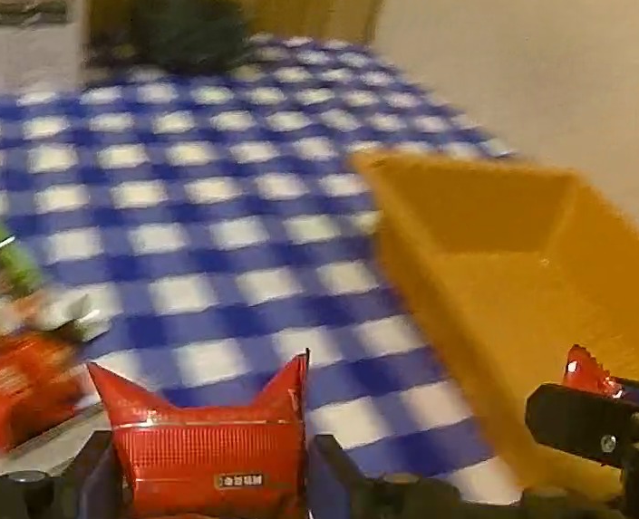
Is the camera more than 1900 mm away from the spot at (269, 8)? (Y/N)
N

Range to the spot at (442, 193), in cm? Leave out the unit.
46.5

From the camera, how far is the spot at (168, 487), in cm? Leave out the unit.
13.5

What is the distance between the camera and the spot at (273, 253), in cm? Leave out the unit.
44.0

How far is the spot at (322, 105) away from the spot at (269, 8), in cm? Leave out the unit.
19.7

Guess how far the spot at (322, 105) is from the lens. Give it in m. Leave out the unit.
0.663

